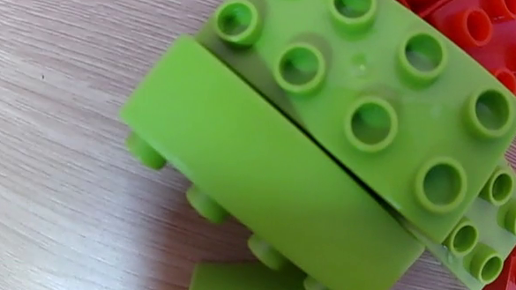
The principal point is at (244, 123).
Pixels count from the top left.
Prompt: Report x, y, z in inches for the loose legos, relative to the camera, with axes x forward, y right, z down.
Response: 2.9, 1.9, -1.1

